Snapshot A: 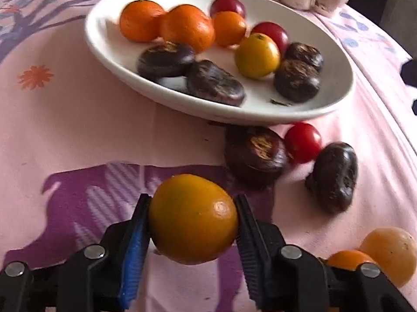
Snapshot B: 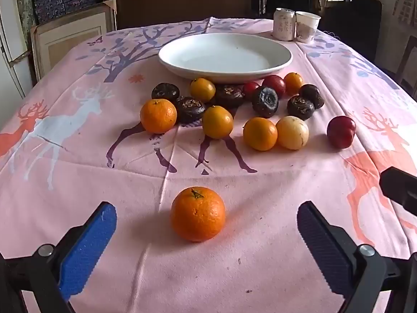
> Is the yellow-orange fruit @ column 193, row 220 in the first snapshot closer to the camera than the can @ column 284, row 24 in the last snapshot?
yes
